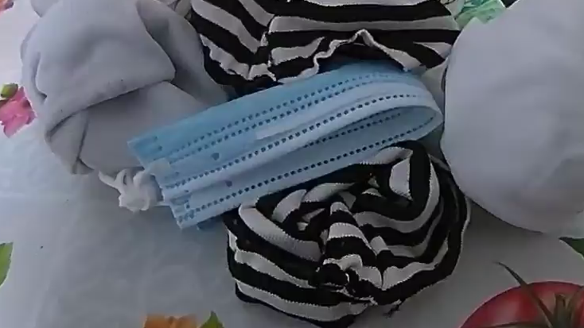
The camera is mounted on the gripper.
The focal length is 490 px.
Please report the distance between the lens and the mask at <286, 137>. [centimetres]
12.5 centimetres.
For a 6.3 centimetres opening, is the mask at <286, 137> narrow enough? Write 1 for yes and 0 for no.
1
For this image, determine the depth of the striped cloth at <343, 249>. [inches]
4.6 inches.
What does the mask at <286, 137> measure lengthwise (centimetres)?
8.0 centimetres.
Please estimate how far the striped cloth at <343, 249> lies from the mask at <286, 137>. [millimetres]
33 millimetres.
